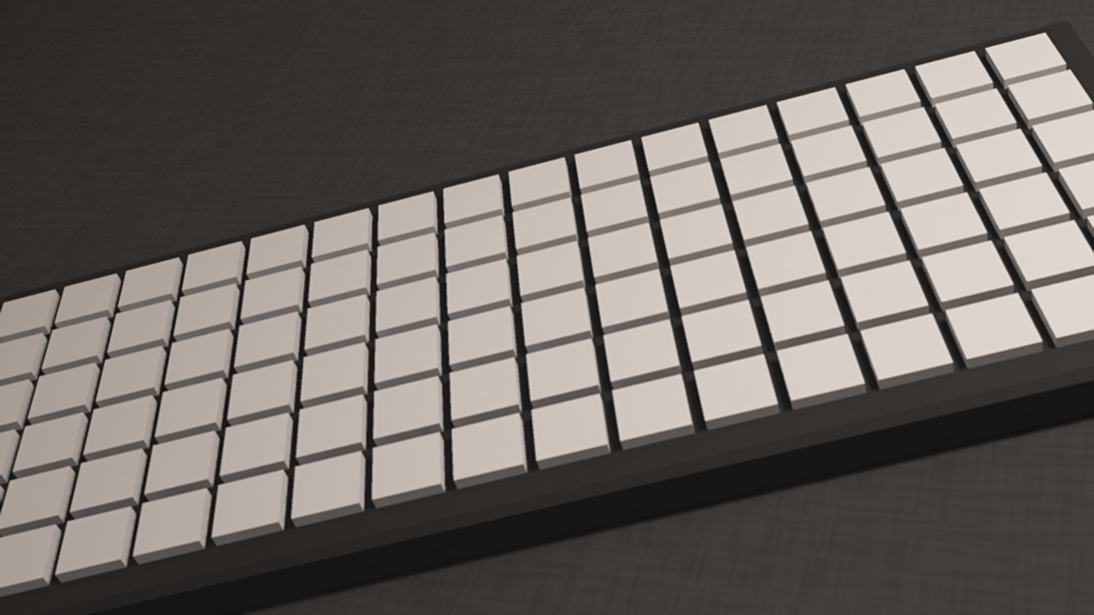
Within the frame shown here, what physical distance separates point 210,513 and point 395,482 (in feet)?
0.153

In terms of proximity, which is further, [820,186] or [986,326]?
[820,186]

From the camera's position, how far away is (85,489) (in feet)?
1.146

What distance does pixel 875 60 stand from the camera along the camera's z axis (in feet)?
1.401

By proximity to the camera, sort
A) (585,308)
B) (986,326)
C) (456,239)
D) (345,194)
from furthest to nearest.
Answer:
(345,194) → (456,239) → (585,308) → (986,326)

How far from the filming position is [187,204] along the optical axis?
46.5 centimetres

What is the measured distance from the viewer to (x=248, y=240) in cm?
41.6

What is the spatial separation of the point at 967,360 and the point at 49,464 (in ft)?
0.728

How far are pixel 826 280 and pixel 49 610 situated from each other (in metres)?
0.194

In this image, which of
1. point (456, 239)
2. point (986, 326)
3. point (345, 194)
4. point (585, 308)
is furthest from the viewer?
point (345, 194)

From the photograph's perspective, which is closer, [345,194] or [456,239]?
[456,239]

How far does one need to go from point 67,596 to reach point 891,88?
0.797 ft

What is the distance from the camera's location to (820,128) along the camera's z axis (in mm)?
382

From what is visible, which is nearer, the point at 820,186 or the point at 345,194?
the point at 820,186

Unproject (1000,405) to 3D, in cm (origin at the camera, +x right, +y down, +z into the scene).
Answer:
(9.5, 2.1, 30.4)

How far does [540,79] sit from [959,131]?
0.149 meters

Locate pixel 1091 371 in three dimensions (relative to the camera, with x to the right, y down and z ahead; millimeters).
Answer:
(114, 13, 301)

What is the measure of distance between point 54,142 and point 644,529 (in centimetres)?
30.2

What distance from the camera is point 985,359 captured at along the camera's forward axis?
0.308m

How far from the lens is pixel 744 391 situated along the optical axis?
1.041ft

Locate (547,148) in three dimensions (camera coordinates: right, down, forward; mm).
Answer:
(0, -48, 437)

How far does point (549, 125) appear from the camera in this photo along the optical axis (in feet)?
1.462

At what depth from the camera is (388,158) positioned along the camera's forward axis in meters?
0.455
